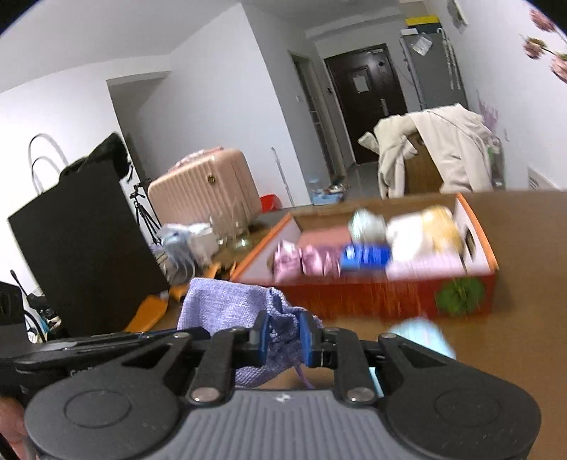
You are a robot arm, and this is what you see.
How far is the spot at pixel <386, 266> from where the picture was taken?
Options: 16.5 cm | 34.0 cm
34.0 cm
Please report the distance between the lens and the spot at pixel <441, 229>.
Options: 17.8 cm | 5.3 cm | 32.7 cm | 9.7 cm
32.7 cm
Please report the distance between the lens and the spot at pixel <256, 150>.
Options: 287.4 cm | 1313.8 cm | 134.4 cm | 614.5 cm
287.4 cm
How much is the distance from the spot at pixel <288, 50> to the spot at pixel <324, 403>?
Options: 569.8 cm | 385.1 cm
385.1 cm
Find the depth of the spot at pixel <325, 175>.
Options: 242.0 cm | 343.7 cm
343.7 cm
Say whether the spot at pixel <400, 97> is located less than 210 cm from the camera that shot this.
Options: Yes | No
No
